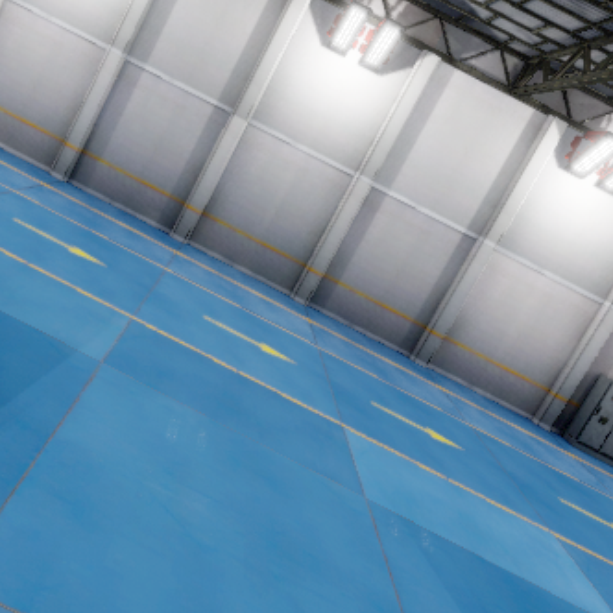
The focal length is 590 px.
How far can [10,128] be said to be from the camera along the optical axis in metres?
15.8

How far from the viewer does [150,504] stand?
19.6ft

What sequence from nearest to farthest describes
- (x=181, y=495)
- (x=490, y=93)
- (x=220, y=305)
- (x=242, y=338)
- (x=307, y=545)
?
1. (x=181, y=495)
2. (x=307, y=545)
3. (x=242, y=338)
4. (x=220, y=305)
5. (x=490, y=93)

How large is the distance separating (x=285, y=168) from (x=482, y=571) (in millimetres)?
11310

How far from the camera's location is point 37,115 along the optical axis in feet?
51.6

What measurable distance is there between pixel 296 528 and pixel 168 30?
1374 centimetres

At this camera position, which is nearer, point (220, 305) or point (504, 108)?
point (220, 305)

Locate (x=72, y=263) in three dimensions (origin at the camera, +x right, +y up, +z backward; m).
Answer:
(-4.41, 0.82, -10.62)

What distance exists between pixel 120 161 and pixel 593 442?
52.0 feet

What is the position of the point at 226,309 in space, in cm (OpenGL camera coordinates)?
(-184, 0, -1322)

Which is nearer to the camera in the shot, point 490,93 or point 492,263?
point 490,93

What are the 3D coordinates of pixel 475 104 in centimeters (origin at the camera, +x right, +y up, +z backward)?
(471, 581, -1687)

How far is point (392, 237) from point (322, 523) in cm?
1143

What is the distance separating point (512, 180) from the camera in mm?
17490

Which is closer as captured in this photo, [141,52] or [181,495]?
[181,495]

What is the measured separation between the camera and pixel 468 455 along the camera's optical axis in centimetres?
1302

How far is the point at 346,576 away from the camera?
6.84 meters

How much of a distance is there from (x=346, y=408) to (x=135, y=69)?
36.2 ft

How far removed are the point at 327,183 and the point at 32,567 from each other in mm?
13967

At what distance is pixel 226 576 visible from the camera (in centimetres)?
574

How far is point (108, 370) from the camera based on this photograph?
7808 millimetres

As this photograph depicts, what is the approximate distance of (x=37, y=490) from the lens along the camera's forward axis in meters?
5.24

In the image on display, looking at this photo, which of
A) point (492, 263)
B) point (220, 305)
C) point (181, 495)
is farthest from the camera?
point (492, 263)
